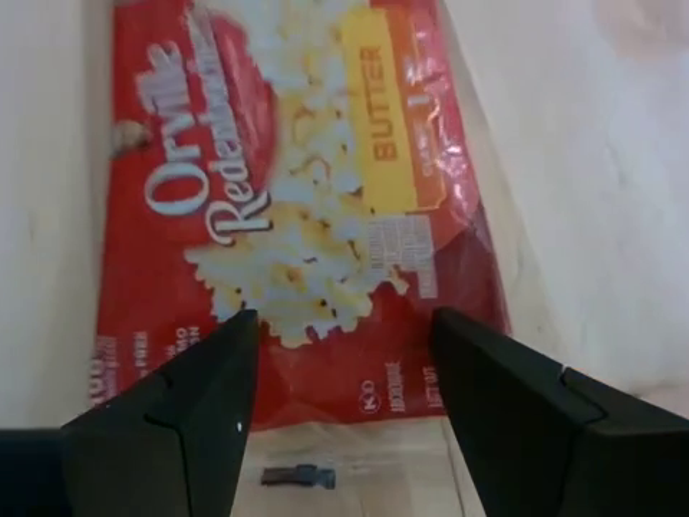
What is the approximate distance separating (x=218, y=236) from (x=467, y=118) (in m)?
0.08

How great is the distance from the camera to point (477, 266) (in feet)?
0.37

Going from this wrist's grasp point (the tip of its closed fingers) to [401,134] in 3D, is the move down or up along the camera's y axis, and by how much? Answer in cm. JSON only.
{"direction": "up", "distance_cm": 5.1}

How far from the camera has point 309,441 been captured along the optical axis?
0.381ft

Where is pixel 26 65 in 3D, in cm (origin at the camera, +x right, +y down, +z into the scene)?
(-11.0, -6.7, 15.4)

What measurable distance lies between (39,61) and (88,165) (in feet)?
0.16

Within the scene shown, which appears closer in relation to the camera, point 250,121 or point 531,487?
point 531,487

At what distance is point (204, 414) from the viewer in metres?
0.07

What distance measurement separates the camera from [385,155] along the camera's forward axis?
118 millimetres

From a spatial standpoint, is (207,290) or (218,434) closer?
(218,434)

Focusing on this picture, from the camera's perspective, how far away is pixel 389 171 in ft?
0.38

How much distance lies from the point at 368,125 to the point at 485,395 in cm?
7.2

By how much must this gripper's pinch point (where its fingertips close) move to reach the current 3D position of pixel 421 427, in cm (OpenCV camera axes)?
(1.6, 2.3, 0.8)

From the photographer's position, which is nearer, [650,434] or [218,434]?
[650,434]

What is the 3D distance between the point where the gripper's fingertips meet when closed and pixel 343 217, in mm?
29

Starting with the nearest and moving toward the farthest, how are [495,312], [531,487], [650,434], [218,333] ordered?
[650,434] → [531,487] → [218,333] → [495,312]

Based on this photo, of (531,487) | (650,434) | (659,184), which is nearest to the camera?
(650,434)

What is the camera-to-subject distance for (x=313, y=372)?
4.02 inches

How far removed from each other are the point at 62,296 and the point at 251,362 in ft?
0.23

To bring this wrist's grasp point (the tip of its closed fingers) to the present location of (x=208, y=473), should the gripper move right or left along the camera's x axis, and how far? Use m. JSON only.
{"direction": "left", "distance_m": 0.024}

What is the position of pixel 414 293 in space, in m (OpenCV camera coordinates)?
(0.016, 0.008, 0.108)

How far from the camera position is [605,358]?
0.400 feet

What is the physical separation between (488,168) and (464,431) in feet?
0.25

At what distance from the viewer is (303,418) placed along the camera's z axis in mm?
101

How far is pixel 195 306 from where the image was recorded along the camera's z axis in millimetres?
106

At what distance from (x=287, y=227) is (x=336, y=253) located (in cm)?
1.3

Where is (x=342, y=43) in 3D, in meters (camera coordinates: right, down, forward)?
(-0.001, -0.059, 0.129)
